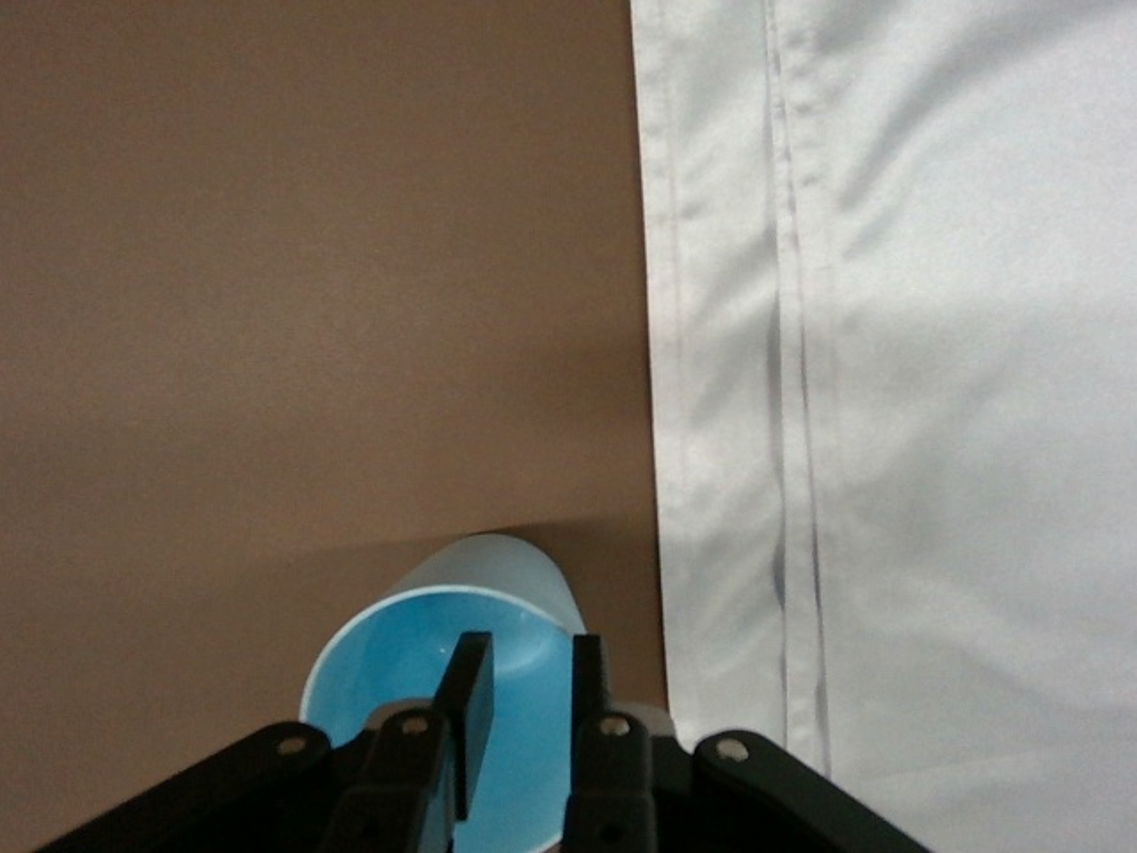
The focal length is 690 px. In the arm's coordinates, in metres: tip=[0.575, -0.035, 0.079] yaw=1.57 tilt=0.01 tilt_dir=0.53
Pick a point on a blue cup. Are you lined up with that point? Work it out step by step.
Blue cup: at (491, 581)
Spot straight below the gripper: (543, 584)
Gap right in the image ≈ -0.010 m
Gap up in the image ≈ 0.024 m
Image right, in the arm's axes = (cos(yaw), sin(yaw)) = (cos(1.57), sin(1.57)) = (0.001, 1.000)
Image up, in the arm's axes = (-sin(yaw), cos(yaw)) = (-1.000, 0.001)
Move = gap right × image right + gap up × image up = -0.010 × (0.001, 1.000) + 0.024 × (-1.000, 0.001) = (-0.024, -0.010) m
Goal = tip + move = (0.575, -0.035) + (-0.024, -0.010) = (0.551, -0.045) m
Distance to move = √((-0.024)² + (-0.010)²) = 0.026 m
Lined up (within 0.02 m)? 0.026 ≥ 0.02, so no
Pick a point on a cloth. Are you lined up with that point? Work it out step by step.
Cloth: at (890, 185)
Spot straight below the gripper: (543, 584)
Gap right in the image ≈ 0.120 m
Gap up in the image ≈ 0.136 m
Image right, in the arm's axes = (cos(yaw), sin(yaw)) = (cos(1.57), sin(1.57)) = (0.001, 1.000)
Image up, in the arm's axes = (-sin(yaw), cos(yaw)) = (-1.000, 0.001)
Move = gap right × image right + gap up × image up = 0.120 × (0.001, 1.000) + 0.136 × (-1.000, 0.001) = (-0.136, 0.120) m
Goal = tip + move = (0.575, -0.035) + (-0.136, 0.120) = (0.439, 0.085) m
Distance to move = √((-0.136)² + 0.120²) = 0.181 m
Lined up (within 0.02 m)? 0.181 ≥ 0.02, so no
